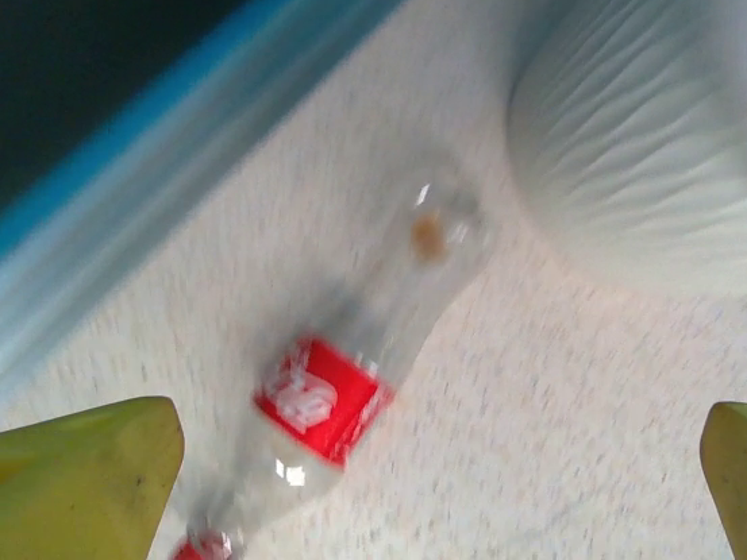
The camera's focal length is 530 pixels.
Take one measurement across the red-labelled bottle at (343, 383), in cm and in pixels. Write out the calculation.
Real size ~ 5.8 cm
Endpoints: (290, 348), (382, 409)
Apparent size = sqrt((382 - 290)**2 + (409 - 348)**2) = 110 px
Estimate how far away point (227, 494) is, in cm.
29.1
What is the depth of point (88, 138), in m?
0.303
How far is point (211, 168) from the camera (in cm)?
32.0
